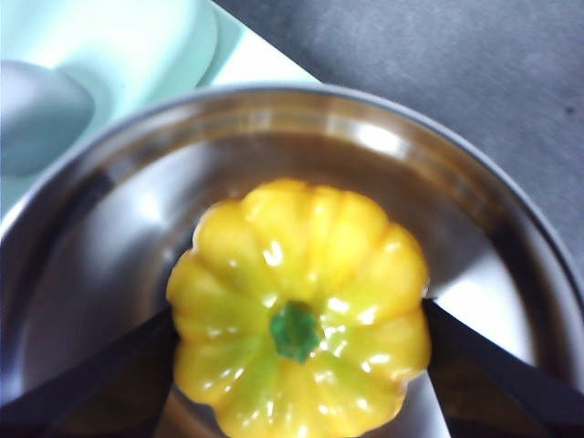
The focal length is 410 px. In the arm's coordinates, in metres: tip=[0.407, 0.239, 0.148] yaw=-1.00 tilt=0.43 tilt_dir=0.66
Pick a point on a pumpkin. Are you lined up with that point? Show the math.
Pumpkin: pixel (299, 305)
Where the gripper would land: (302, 316)
Gap right in the image ≈ 0.000 m
Gap up in the image ≈ 0.007 m
Image right, in the arm's axes = (cos(yaw), sin(yaw)) = (cos(-1.00), sin(-1.00)) = (0.540, -0.841)
Image up, in the arm's axes = (-sin(yaw), cos(yaw)) = (0.841, 0.540)
Move = gap right × image right + gap up × image up = 0.000 × (0.540, -0.841) + 0.007 × (0.841, 0.540) = (0.006, 0.004) m
New position = tip + move = (0.407, 0.239) + (0.006, 0.004) = (0.413, 0.243) m
Distance to move = √(0.006² + 0.004²) = 0.007 m
Lined up (within 0.02 m)? 0.007 < 0.02, so yes
